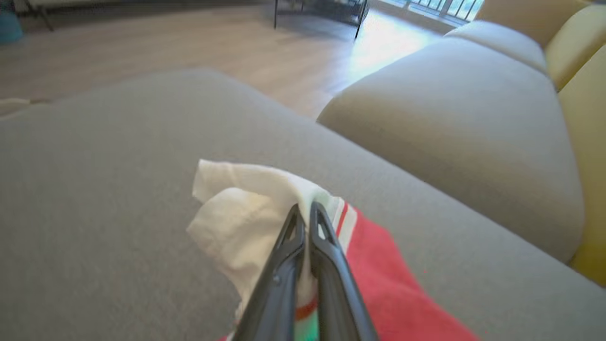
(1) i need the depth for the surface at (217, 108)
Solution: approx. 36.3 cm
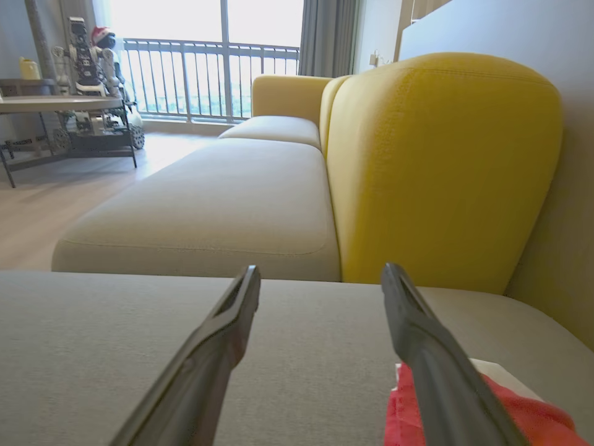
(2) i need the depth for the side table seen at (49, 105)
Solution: approx. 181.3 cm
